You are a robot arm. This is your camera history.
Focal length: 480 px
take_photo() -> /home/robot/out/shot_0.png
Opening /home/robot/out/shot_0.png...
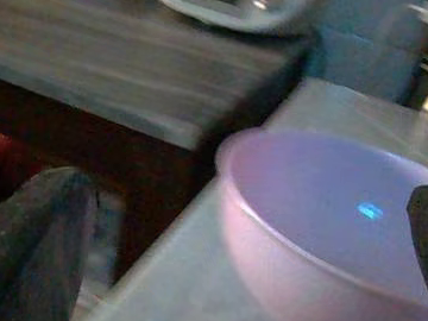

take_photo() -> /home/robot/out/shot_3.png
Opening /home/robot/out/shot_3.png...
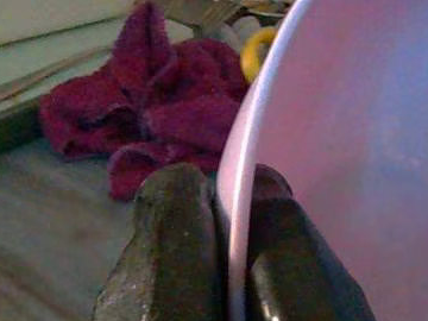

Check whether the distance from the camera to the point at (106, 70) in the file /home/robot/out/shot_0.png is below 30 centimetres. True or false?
false
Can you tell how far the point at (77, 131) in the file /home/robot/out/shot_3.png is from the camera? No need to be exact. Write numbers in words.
twenty-seven centimetres
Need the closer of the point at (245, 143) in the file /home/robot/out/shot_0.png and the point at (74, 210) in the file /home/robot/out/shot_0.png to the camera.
the point at (74, 210) in the file /home/robot/out/shot_0.png
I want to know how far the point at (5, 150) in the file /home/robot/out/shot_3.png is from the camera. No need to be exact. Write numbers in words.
twenty-eight centimetres
